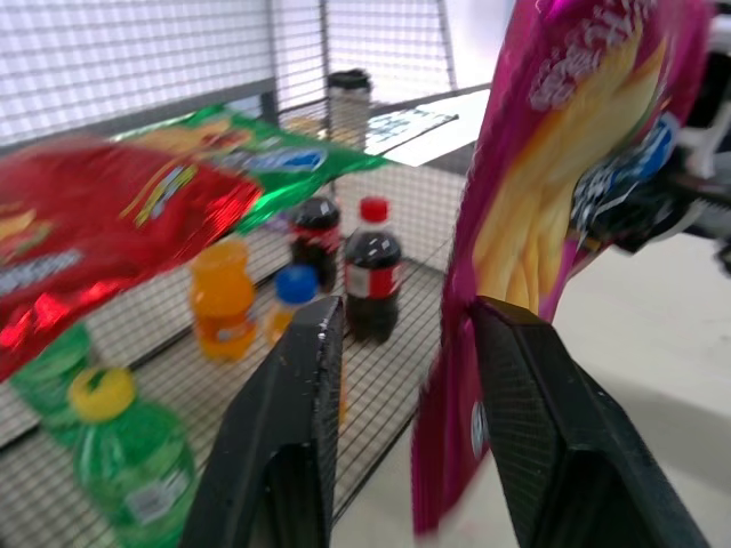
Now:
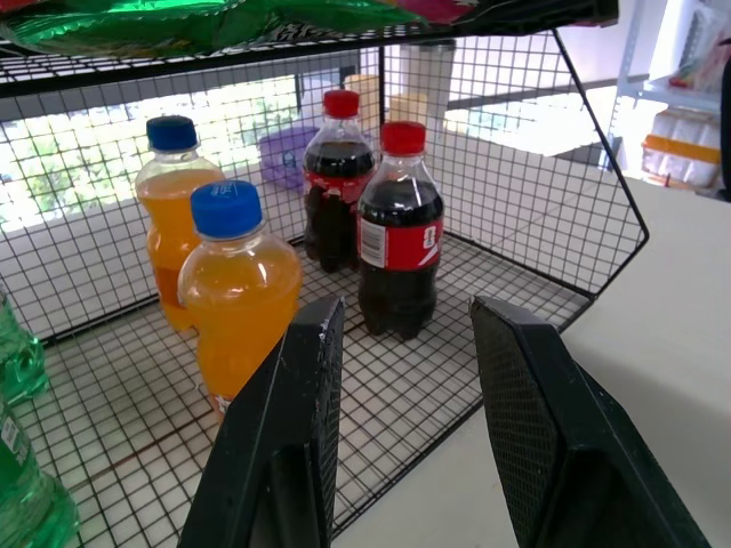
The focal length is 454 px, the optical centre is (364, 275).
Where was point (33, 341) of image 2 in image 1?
hidden
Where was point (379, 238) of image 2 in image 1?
[363, 277]
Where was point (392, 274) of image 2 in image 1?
[372, 300]
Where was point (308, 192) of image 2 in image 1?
[295, 240]
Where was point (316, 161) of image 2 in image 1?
[299, 218]
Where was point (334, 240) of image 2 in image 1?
[315, 274]
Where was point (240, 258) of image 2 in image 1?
hidden
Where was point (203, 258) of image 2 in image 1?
[276, 316]
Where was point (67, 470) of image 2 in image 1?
hidden
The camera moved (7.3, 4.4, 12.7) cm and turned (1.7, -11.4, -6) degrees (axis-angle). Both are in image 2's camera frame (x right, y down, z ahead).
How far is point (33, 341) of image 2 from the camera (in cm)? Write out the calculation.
In image 1: hidden, so can't triangulate
Depth ≈ 29.2 cm
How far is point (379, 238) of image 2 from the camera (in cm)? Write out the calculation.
In image 1: (363, 277)
Lens distortion: small
With the camera's turn undone = (363, 277) rotated by (-1.7, 11.4, 6) degrees = (453, 295)
Parallax in x = 453 - 379 = 74 px
Pixels from centre = 453 - 364 = 89 px
Depth = (focal length * move right - pixels from centre * move ahead) / parallax = (454 * 7.3 - 89 * 12.7) / 74 = (3314.2 - 1130.3) / 74 = 2183.9 / 74 = 29.5 cm
